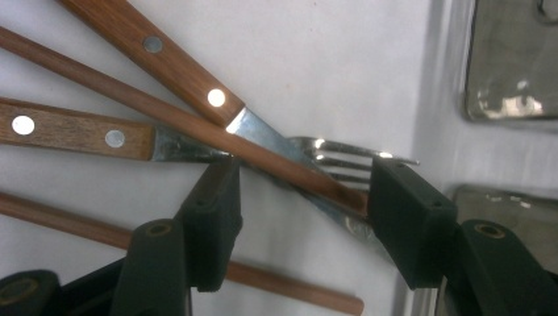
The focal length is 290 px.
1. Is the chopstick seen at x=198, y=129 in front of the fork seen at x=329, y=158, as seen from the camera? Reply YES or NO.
YES
